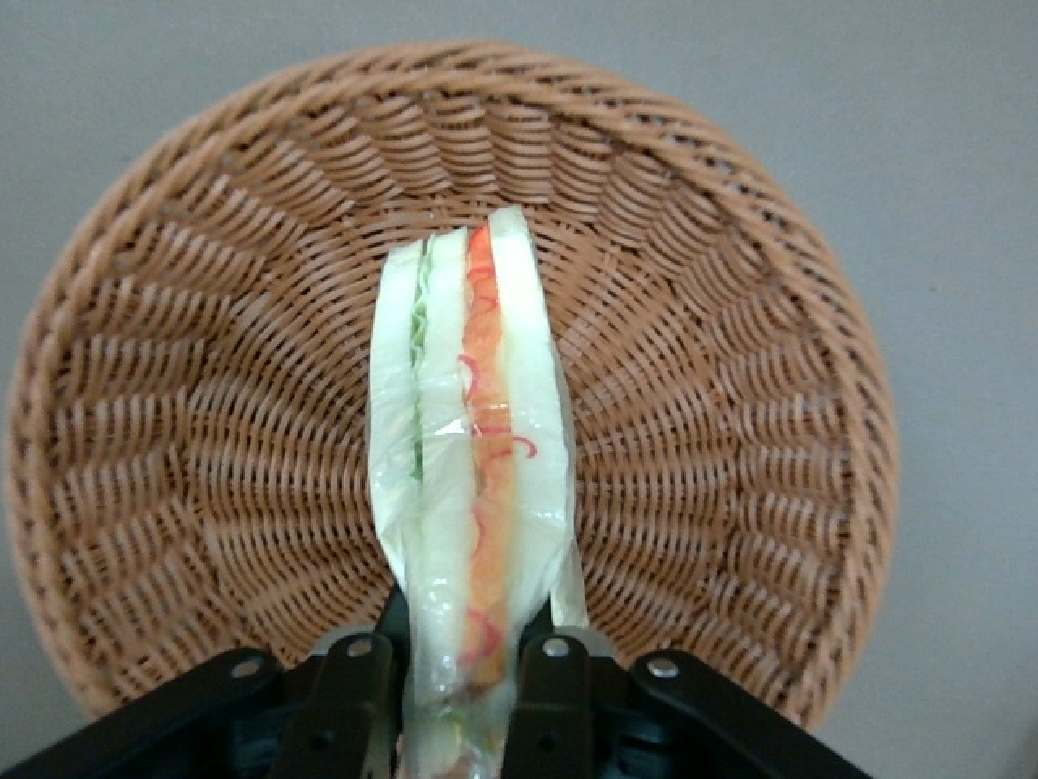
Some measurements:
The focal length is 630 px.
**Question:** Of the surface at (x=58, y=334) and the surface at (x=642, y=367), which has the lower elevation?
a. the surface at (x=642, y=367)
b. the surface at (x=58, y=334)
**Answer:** a

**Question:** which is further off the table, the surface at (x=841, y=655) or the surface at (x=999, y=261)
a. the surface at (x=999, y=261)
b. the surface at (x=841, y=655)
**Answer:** b

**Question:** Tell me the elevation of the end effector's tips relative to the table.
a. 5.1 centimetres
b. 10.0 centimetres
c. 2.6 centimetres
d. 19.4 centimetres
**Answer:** b

